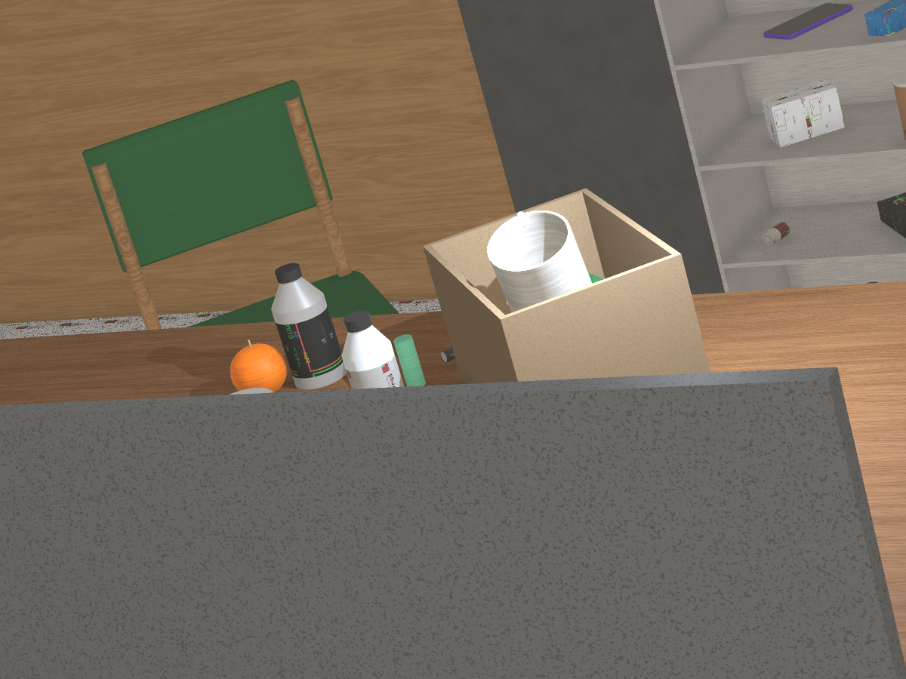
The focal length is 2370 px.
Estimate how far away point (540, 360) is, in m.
2.413
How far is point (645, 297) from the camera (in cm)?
242.5
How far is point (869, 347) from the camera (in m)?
2.507
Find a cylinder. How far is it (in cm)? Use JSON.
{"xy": [409, 361], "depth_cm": 272.5}
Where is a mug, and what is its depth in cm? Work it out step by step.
Location: (536, 259)
Endpoints: (494, 271), (575, 240)
Size in pixels = √((575 - 494)² + (271 - 240)²) = 87 px
Real size ≈ 8.9 cm
Distance = focal length · real size / size in pixels = 2370 · 8.9 / 87 = 242.4 cm
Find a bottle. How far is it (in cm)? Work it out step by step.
Location: (306, 330)
Endpoints: (278, 333), (330, 317)
Size in pixels = √((330 - 278)² + (333 - 317)²) = 54 px
Real size ≈ 6.4 cm
Distance = focal length · real size / size in pixels = 2370 · 6.4 / 54 = 280.9 cm
